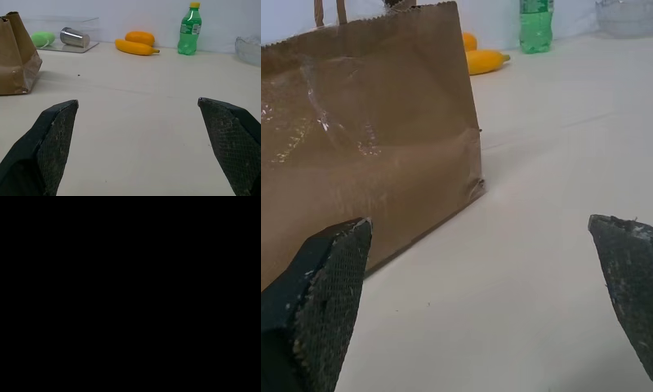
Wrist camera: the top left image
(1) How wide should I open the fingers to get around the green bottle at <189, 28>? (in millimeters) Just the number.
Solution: 61
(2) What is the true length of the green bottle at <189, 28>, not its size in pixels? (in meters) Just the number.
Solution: 0.16
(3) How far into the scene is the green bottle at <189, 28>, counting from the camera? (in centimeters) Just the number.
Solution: 55
